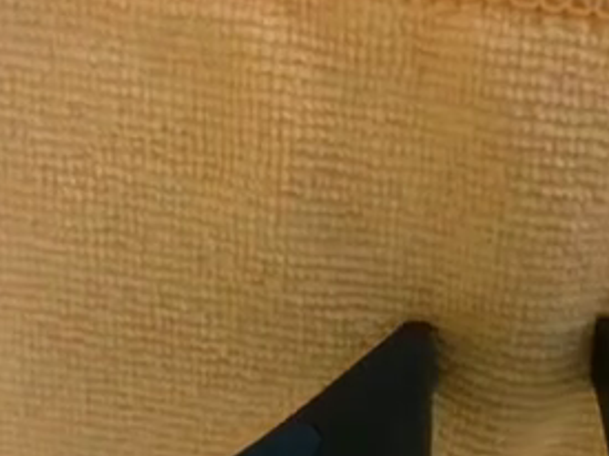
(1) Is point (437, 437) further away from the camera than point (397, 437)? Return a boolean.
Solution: true
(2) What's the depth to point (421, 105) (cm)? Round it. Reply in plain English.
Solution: It's about 9 centimetres away.
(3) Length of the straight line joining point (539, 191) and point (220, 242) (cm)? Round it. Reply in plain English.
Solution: I get 4 centimetres.
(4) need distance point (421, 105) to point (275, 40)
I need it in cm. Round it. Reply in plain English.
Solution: Roughly 2 centimetres in a straight line.
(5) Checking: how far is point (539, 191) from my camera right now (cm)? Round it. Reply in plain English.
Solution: That's 9 centimetres.
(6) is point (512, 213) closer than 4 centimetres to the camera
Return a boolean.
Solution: false
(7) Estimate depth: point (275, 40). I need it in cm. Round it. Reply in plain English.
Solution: About 9 centimetres.
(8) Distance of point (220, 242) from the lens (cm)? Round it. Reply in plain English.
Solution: 10 centimetres, roughly.
